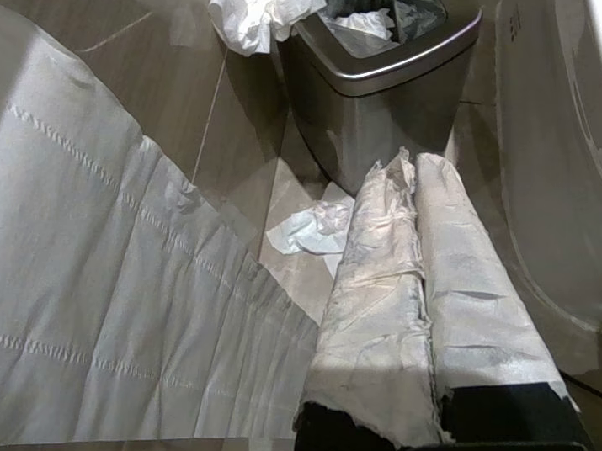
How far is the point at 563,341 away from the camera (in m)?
0.666

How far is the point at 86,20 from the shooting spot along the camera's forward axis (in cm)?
33.1

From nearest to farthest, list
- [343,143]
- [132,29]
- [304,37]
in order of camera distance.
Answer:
[132,29] < [304,37] < [343,143]

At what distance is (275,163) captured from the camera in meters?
0.855

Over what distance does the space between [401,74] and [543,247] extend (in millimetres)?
286

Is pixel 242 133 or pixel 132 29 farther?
pixel 242 133

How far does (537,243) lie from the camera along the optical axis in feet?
2.116

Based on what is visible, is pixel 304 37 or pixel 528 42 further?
pixel 528 42

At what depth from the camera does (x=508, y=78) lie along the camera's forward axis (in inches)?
30.21

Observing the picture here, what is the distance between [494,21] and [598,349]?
0.545 meters

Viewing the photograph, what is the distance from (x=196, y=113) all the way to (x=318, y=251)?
0.339 m

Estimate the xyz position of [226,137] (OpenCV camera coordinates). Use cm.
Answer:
(-7.9, -9.8, 61.4)

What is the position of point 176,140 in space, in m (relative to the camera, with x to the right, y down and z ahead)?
(-0.105, -0.073, 0.479)

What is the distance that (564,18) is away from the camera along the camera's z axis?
15.67 inches

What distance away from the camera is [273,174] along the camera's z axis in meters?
0.843

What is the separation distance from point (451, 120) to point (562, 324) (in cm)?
29.8

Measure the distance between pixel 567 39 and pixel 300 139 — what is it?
51.1cm

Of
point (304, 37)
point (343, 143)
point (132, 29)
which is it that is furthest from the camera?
point (343, 143)

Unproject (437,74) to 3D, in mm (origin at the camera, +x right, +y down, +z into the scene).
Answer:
(141, -155, 543)

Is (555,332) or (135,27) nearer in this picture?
(135,27)

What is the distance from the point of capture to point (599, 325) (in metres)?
0.642

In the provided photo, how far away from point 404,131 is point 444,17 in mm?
133

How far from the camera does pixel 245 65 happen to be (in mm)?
648
